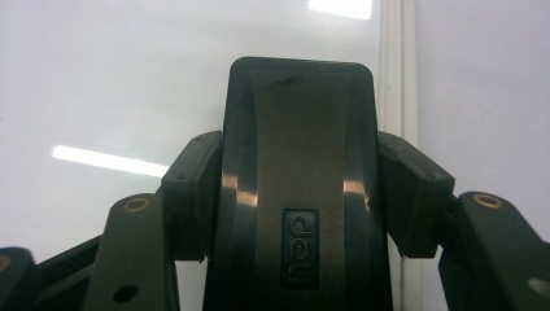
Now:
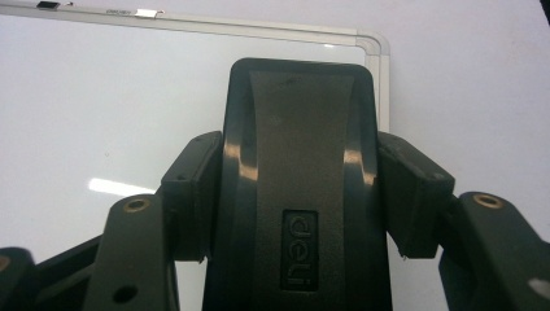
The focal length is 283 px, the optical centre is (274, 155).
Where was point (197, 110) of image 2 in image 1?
[143, 58]
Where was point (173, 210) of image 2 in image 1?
on the gripper
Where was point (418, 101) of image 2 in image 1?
[449, 54]
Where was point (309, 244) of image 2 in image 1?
moved
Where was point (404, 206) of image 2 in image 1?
on the gripper
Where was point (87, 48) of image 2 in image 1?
out of view
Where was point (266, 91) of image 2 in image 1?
moved
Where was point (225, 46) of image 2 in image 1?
out of view
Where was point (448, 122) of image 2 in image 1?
[488, 83]
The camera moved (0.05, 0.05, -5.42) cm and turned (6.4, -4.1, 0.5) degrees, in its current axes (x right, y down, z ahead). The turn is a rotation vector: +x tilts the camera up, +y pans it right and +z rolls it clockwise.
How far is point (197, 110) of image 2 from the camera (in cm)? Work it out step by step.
Same point in image 1: (143, 58)
Lens distortion: small
Corrected for the turn = (143, 58) rotated by (-6.4, 4.1, -0.5) degrees = (170, 95)
Parallax in x = 170 - 197 = -27 px
Pixels from centre = 170 - 274 = -104 px
Depth = (focal length * move right - pixels from centre * move ahead) / parallax = (283 * 0.05 - (-104) * (-5.42)) / (-27) = (14.15 - 563.68) / (-27) = -549.53 / (-27) = 20.4 cm
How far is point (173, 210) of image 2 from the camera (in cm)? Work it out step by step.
Same point in image 1: it moves with the camera, so can't triangulate
Estimated depth: about 6.9 cm
